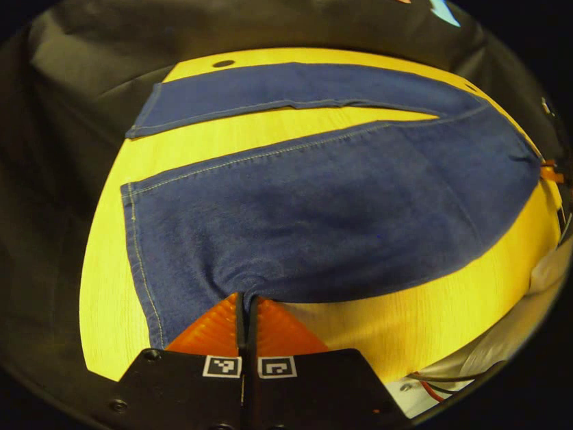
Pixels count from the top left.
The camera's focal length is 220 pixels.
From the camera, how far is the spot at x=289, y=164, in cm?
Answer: Approximately 19.0 cm
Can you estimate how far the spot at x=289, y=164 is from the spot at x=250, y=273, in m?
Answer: Approximately 0.111 m
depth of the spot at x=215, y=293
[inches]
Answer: Approximately 5.1 in
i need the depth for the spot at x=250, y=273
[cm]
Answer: Approximately 13.8 cm
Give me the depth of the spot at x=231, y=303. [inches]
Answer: Approximately 4.6 in
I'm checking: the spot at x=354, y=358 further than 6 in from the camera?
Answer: No
